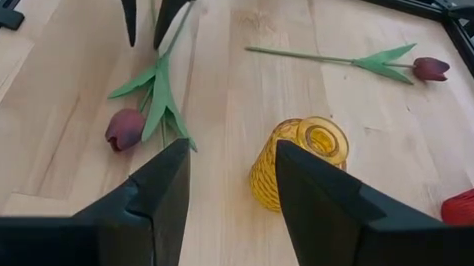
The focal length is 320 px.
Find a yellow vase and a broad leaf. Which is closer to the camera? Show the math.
Yellow vase: at (313, 132), depth ≈ 27.1 cm
Broad leaf: at (146, 76), depth ≈ 38.1 cm
Compare the depths: 27.1 < 38.1
Closer to the camera: yellow vase
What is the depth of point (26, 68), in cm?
35.2
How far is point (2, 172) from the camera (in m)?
0.284
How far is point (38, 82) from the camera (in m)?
0.346
